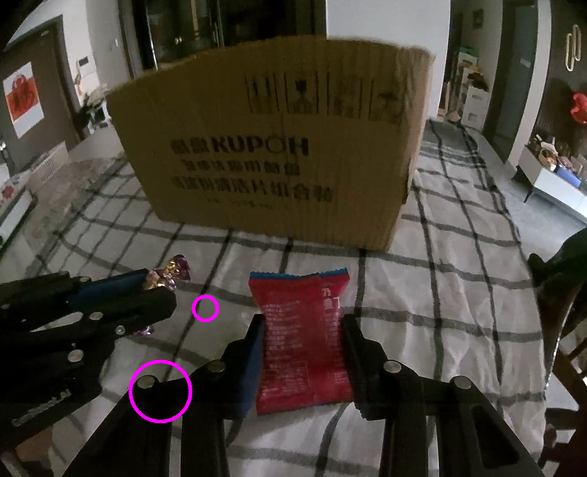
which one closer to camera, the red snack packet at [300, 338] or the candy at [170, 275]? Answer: red snack packet
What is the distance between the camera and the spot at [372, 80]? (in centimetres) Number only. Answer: 9.2
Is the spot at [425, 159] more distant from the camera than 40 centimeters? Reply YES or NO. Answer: NO.
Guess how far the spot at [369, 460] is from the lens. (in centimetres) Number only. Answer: 8.7
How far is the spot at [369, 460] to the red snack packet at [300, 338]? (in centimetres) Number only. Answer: 8.6
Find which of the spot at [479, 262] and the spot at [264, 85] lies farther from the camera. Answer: spot at [479, 262]
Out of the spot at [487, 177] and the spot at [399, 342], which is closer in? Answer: spot at [399, 342]
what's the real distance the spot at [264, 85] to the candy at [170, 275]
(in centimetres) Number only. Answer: 11.6
